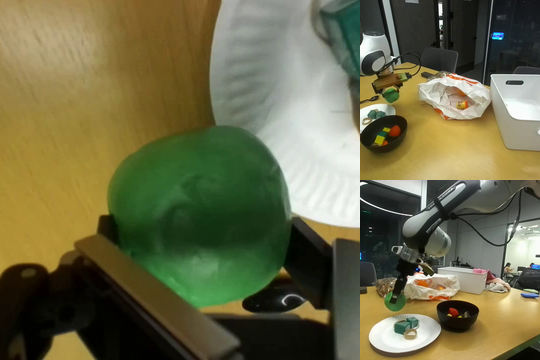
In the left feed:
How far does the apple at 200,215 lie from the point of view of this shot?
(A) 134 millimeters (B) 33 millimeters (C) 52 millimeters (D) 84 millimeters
A
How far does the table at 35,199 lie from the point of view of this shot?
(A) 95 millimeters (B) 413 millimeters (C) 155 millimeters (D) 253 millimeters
D
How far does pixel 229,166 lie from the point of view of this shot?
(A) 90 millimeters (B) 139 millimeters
B
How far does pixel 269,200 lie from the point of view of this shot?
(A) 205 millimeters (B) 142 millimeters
B
